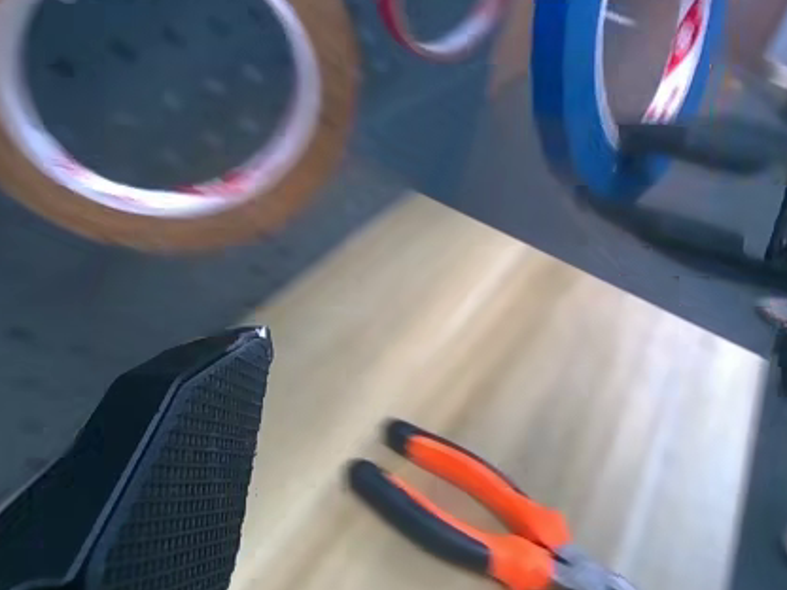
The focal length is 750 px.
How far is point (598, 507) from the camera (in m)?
0.381
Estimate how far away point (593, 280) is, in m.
0.555
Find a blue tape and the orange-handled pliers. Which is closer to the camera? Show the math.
Blue tape: at (574, 125), depth ~ 22.8 cm
Orange-handled pliers: at (532, 560), depth ~ 32.6 cm
Comparison: 22.8 < 32.6
Closer: blue tape
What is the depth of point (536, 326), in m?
0.500
